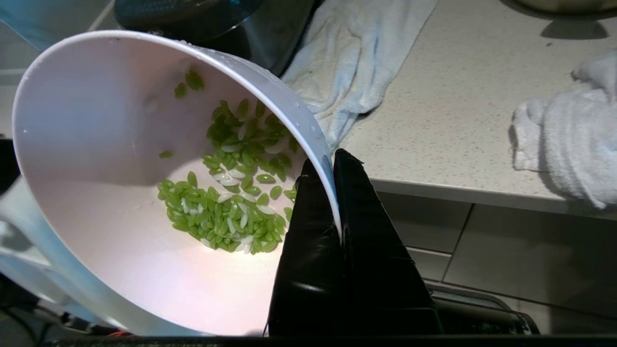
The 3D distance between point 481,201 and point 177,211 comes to 14.4 inches.
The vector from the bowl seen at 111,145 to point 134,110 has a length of 0.9 inches.
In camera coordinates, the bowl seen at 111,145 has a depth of 6.1 inches.
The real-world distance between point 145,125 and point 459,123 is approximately 15.4 inches.
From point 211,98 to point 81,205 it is 3.3 inches.
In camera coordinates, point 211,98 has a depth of 6.0 inches.
